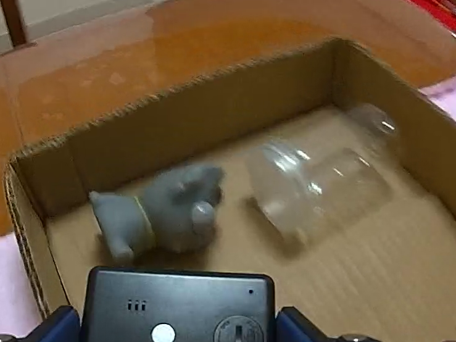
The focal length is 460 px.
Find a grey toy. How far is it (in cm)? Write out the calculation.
Position in the image: (171, 216)
Endpoints: (102, 232), (220, 199)
Size in pixels = √((220 − 102)² + (232 − 199)²) = 123 px
Real size ≈ 6.4 cm
Depth = focal length × real size ÷ size in pixels = 460 × 6.4 ÷ 123 = 23.9 cm
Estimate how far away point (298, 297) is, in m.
0.245
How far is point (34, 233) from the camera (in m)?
0.241
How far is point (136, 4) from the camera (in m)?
1.990
